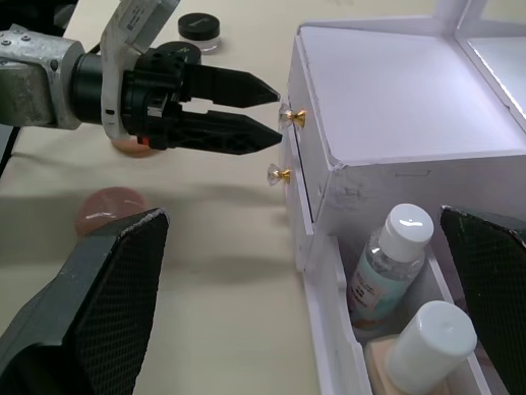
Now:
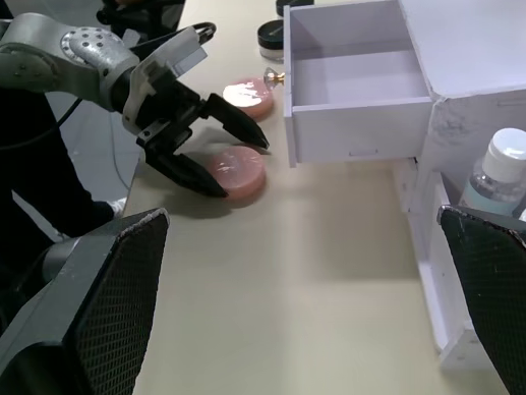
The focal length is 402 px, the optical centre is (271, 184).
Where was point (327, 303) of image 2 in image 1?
[208, 386]
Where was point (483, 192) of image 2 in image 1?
[378, 269]
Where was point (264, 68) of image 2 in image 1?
hidden
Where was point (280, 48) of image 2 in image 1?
hidden
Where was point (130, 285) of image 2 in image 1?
on the gripper
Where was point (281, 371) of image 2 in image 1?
out of view
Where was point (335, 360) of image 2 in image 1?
out of view
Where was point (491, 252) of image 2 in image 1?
on the gripper
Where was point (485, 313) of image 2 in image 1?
on the gripper
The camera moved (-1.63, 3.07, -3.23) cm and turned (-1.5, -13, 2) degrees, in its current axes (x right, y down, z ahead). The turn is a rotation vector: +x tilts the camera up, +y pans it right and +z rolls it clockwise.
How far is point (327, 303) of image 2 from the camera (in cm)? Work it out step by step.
Same point in image 1: (208, 386)
Lens distortion: small
Corrected for the turn = (208, 386) rotated by (1.5, 13, -2) degrees = (307, 372)
Disparity in y = 372 - 303 = 69 px
Pixels from centre = 372 - 184 = 188 px
Depth = (focal length · move down - pixels from centre · move ahead) / disparity = (402 · 3.07 - 188 · (-3.23)) / 69 = (1234.14 - (-607.24)) / 69 = 1841.38 / 69 = 26.7 cm
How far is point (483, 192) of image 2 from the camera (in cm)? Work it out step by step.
Same point in image 1: (378, 269)
Lens distortion: small
Corrected for the turn = (378, 269) rotated by (1.5, 13, -2) degrees = (486, 260)
Disparity in y = 260 - 192 = 68 px
Pixels from centre = 260 - 184 = 76 px
Depth = (focal length · move down - pixels from centre · move ahead) / disparity = (402 · 3.07 - 76 · (-3.23)) / 68 = (1234.14 - (-245.48)) / 68 = 1479.62 / 68 = 21.8 cm
